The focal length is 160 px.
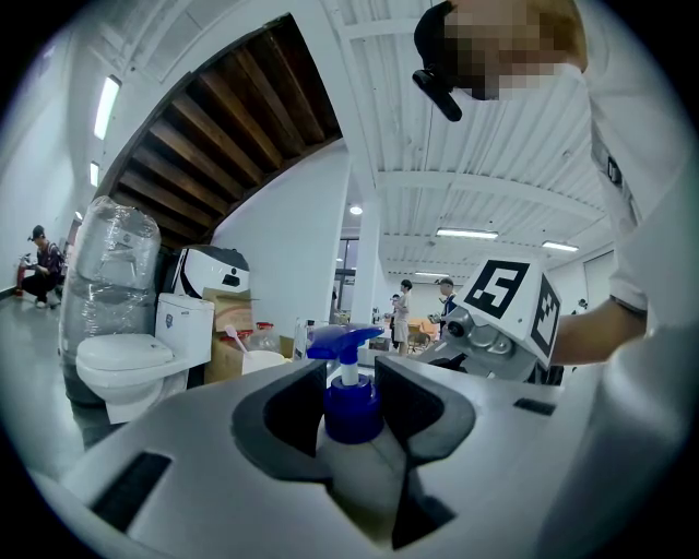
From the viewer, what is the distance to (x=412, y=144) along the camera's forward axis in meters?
1.50

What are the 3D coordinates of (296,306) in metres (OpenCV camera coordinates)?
(-0.418, 0.215, 1.252)

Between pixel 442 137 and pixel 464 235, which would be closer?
pixel 442 137

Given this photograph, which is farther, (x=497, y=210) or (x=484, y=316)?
(x=497, y=210)

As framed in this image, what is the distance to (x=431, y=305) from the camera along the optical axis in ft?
16.02

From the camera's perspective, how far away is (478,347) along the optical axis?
11.4 cm

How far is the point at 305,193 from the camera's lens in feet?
4.91

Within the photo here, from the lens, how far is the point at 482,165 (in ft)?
4.91

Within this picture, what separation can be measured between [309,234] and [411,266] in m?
3.97

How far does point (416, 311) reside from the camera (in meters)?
4.95

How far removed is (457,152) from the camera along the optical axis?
1.44m

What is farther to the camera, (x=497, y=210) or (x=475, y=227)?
(x=475, y=227)

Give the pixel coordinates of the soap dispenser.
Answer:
[353,413]

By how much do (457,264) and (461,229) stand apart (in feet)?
7.70

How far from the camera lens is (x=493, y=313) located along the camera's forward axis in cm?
10.6

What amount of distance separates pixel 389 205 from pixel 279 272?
225.9 cm

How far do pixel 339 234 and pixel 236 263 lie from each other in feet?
2.87

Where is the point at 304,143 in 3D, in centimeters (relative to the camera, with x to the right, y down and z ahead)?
(-47.7, -142.0, 141.0)
